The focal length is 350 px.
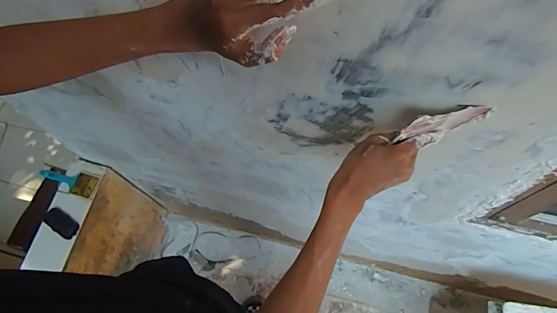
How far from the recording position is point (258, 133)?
0.641m

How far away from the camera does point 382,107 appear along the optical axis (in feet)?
1.540

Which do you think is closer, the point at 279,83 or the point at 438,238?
the point at 279,83

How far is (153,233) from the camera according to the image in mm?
1462

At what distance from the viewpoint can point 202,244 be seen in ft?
5.169

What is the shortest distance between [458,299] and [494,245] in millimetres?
743

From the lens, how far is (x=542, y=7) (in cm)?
28.8

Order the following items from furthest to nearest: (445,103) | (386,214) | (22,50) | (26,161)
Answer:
(26,161), (386,214), (445,103), (22,50)

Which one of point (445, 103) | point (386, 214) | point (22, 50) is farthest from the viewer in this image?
point (386, 214)

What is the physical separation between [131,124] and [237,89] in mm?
342

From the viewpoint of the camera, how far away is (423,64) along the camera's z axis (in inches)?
15.03

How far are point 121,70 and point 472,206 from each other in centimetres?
69.1

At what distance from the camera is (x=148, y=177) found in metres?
1.128

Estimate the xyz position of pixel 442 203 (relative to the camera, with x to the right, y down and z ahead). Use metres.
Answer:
(0.334, 0.095, 0.713)

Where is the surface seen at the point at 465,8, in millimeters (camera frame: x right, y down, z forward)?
(164, -130, 309)

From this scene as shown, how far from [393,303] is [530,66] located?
1288 millimetres

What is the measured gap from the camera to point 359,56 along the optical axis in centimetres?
39.4

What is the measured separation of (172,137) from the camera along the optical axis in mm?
751

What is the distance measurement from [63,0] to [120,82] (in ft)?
0.561

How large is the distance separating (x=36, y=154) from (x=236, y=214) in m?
1.320

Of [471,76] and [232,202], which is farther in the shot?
[232,202]

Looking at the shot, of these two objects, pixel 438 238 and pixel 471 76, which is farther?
pixel 438 238

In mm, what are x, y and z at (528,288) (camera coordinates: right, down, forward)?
(801, 424, 1123)
